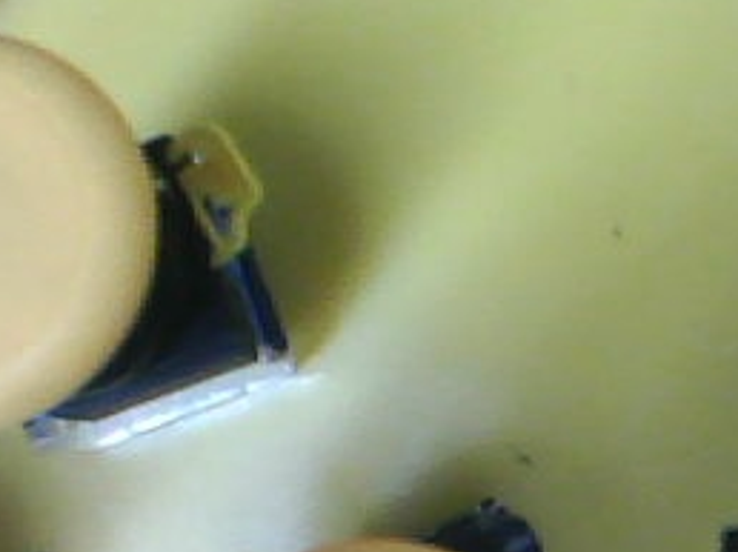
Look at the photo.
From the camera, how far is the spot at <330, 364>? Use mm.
The spot at <330, 364> is at a depth of 196 mm.
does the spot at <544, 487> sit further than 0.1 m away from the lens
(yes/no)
Yes.
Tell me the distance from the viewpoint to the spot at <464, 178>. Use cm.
Along the camera's viewing axis, the spot at <464, 178> is 19.7 cm out.
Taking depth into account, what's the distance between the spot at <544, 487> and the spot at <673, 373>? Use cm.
A straight line from the spot at <544, 487> to the spot at <673, 373> would be 2.3 cm long.
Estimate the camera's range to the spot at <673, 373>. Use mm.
The depth of the spot at <673, 373> is 189 mm.
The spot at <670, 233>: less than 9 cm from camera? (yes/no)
No.
